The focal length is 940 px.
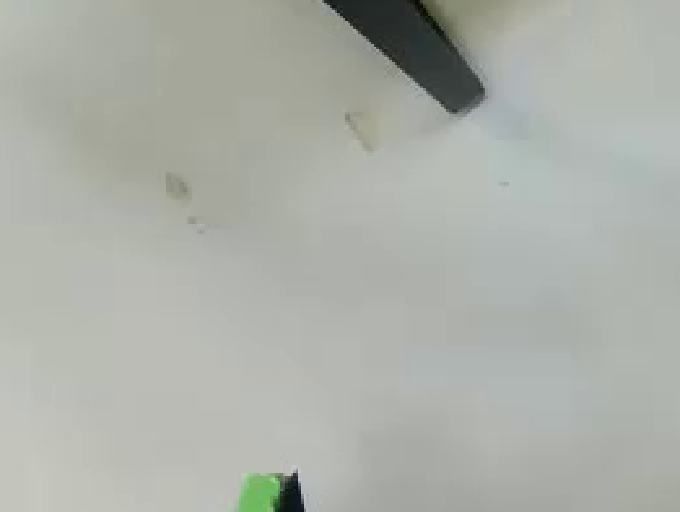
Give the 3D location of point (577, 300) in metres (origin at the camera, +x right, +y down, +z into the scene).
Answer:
(0.061, 0.012, 0.239)

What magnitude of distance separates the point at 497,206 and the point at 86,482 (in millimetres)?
153

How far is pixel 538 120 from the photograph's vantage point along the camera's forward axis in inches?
9.68

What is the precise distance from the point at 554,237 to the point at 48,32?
7.16 inches

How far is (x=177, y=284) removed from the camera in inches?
10.96

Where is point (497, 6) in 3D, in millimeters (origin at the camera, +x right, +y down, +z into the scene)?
(43, -69, 253)

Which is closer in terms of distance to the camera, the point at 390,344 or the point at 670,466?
the point at 670,466

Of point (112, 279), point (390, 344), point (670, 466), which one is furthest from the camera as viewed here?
point (112, 279)

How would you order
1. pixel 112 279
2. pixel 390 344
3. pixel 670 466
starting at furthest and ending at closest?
pixel 112 279, pixel 390 344, pixel 670 466

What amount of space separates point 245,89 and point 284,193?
0.03m

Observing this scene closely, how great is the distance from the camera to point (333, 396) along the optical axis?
10.22 inches

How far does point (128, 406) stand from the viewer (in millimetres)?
281

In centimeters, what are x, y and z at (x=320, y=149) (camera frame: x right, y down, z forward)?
(-0.6, -3.0, 26.6)

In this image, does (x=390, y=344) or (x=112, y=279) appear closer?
(x=390, y=344)

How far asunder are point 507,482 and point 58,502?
0.472 ft

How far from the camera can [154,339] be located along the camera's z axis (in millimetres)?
280

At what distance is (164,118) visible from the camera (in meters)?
0.28

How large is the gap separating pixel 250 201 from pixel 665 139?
0.388ft

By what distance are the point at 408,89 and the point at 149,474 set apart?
0.450ft

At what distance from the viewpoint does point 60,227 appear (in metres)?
0.29

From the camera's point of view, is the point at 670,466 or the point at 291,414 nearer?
the point at 670,466

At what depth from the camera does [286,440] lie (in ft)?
0.86

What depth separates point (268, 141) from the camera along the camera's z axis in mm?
272
